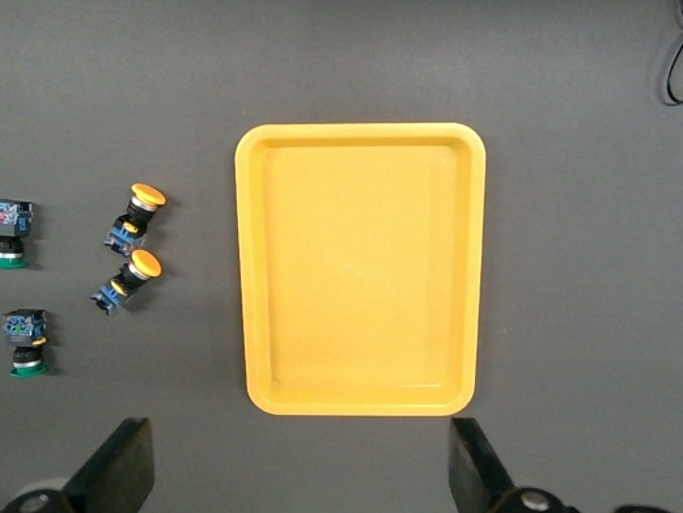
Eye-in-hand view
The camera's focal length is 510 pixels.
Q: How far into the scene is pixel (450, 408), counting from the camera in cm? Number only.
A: 60.0
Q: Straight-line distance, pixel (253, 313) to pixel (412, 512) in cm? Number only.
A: 33.9
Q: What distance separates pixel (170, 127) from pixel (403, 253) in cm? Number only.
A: 29.9
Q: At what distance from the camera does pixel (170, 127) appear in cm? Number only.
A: 56.2
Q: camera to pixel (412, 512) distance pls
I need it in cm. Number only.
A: 65.6
